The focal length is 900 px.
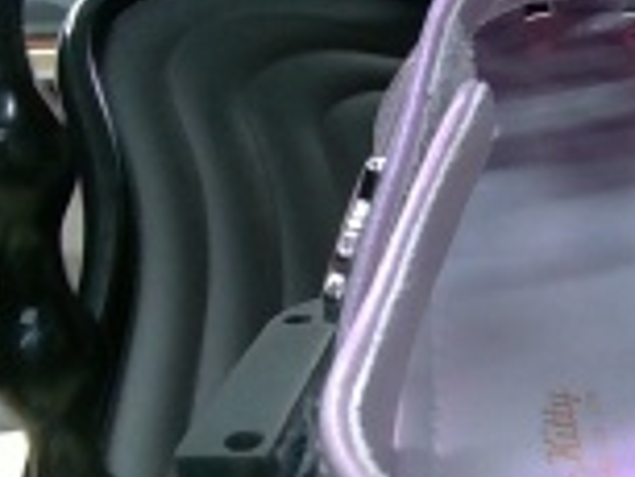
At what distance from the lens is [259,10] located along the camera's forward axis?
13.06 inches

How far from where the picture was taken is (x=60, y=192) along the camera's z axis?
0.126 m

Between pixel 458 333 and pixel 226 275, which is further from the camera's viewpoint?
pixel 226 275

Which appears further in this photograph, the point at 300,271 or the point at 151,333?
the point at 300,271

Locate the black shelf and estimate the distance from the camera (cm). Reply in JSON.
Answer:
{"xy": [230, 159], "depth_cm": 28.2}

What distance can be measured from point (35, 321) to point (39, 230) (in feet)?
0.041

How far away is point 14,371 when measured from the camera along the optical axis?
13.0 centimetres

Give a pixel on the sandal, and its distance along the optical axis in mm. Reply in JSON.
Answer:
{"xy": [624, 429], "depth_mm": 106}

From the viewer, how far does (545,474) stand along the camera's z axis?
0.102 metres

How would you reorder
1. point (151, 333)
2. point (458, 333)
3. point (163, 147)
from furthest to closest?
point (163, 147), point (151, 333), point (458, 333)

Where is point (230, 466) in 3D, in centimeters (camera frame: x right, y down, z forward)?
(-0.7, 1.9, 7.6)

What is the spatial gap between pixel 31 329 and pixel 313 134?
173 millimetres

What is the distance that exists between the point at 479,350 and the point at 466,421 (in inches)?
0.54

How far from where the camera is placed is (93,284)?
233 mm

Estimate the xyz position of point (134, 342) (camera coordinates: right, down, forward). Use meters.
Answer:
(-0.042, 0.025, 0.229)

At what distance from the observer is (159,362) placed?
225 mm

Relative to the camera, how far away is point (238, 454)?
0.252 feet

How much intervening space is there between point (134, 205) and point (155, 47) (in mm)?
74

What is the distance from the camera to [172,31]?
12.68 inches
